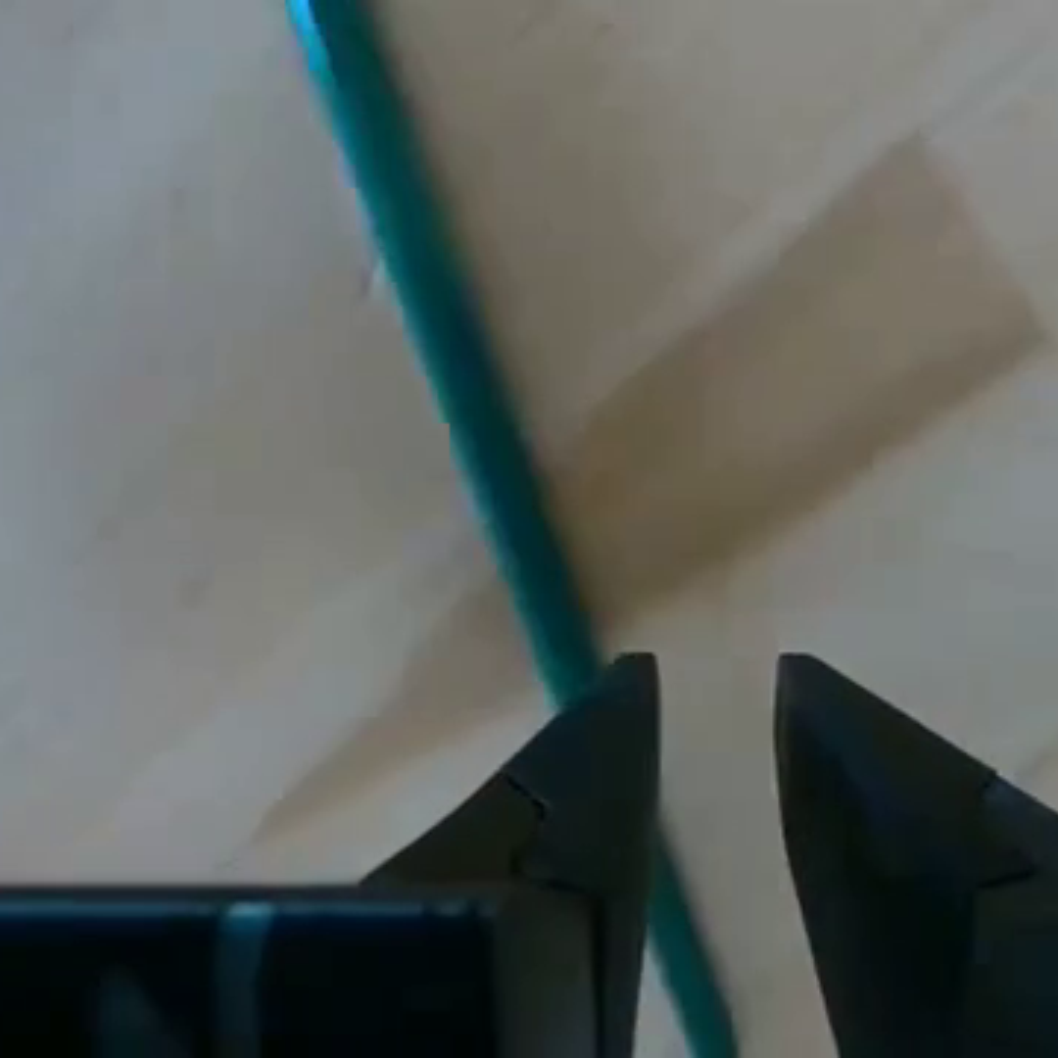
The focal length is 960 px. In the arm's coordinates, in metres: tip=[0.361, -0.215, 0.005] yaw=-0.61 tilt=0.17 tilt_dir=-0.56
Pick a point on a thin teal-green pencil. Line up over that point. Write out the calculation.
Thin teal-green pencil: pixel (333, 48)
Where the gripper would land: (695, 631)
Error right in the picture ≈ -0.039 m
Error up in the picture ≈ 0.069 m
Picture right, in the arm's axes = (cos(yaw), sin(yaw)) = (cos(-0.61), sin(-0.61)) = (0.820, -0.573)
Picture up, in the arm's axes = (-sin(yaw), cos(yaw)) = (0.573, 0.820)
Move = error right · picture right + error up · picture up = -0.039 · (0.820, -0.573) + 0.069 · (0.573, 0.820) = (0.008, 0.079) m
Target = tip + move = (0.361, -0.215) + (0.008, 0.079) = (0.369, -0.136) m
Distance to move = √(0.008² + 0.079²) = 0.079 m
Lined up to begin with (within 0.02 m)? 0.079 ≥ 0.02, so no
